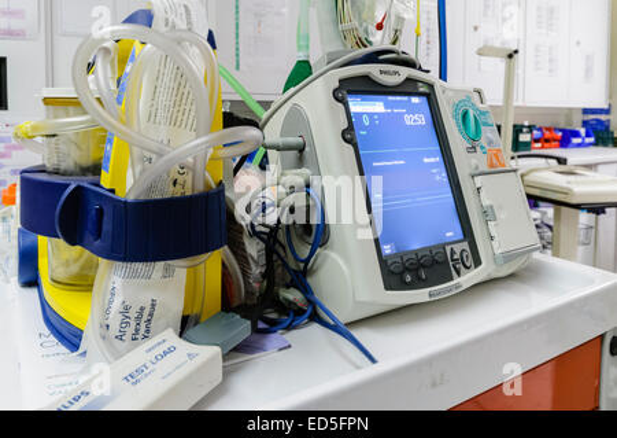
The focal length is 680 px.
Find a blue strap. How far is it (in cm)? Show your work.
Position in the image: (122, 219)
Edge pixels: (21, 202), (226, 235)
Apparent size = √((226 - 21)² + (235 - 202)²) = 208 px
Actual size ≈ 19.9 cm
Depth = focal length · actual size / apparent size = 680 · 19.9 / 208 = 65.1 cm
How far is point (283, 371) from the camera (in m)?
0.68
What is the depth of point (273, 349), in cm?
71.7
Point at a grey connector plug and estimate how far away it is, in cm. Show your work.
Position in the image: (220, 331)
Edge pixels: (183, 337), (250, 327)
Apparent size = √((250 - 183)² + (337 - 327)²) = 68 px
Actual size ≈ 6.9 cm
Depth = focal length · actual size / apparent size = 680 · 6.9 / 68 = 69.0 cm
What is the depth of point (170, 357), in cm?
62.1
